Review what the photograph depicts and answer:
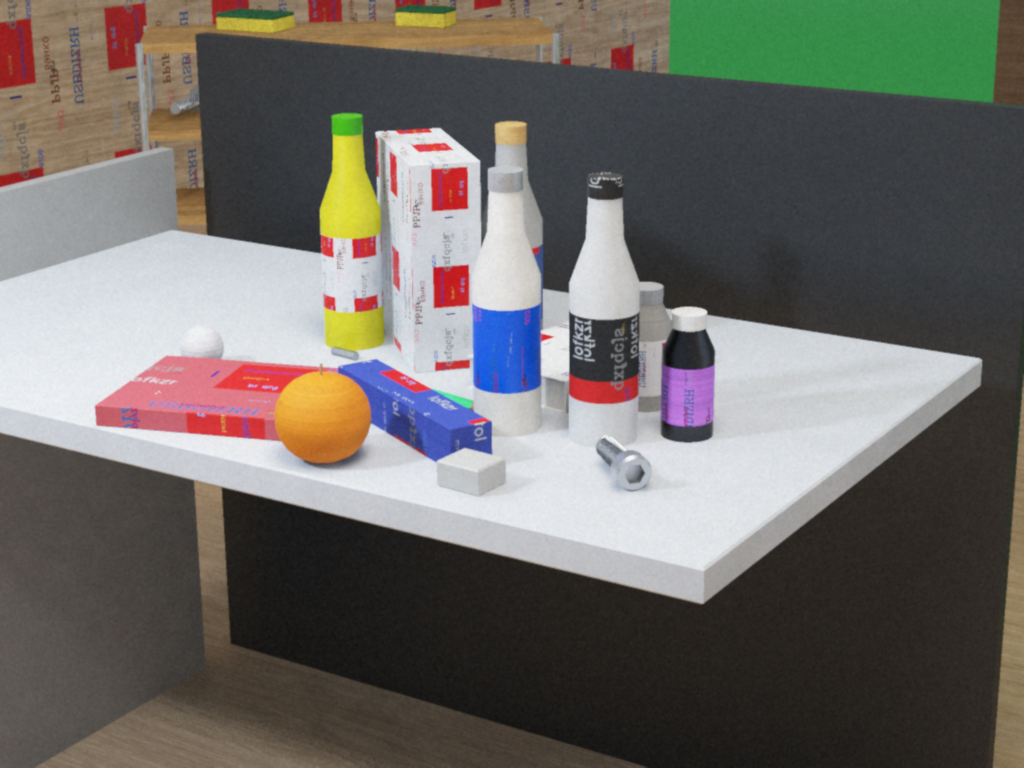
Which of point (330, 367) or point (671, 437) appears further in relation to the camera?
point (330, 367)

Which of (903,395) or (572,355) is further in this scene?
(903,395)

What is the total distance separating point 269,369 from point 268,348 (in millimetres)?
136

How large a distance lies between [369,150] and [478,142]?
0.160m

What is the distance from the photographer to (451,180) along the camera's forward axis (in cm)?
182.0

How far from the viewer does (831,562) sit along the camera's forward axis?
2154 millimetres

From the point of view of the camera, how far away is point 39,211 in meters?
2.237

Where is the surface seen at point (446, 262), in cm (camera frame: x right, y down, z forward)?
(-6.2, -11.5, 184.3)

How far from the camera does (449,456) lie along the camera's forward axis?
1.583m

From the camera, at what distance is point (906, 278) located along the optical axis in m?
2.015

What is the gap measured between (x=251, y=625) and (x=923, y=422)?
1.194 meters

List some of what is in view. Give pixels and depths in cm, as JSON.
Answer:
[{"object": "bottle", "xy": [351, 245], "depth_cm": 190.7}]

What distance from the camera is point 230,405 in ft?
5.640

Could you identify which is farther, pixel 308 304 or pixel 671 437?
pixel 308 304

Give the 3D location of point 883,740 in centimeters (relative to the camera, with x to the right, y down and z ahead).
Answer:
(41.7, 40.0, 217.9)

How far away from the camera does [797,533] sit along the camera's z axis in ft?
7.110

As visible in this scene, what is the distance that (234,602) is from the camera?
2680mm

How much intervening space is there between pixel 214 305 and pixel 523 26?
1361mm
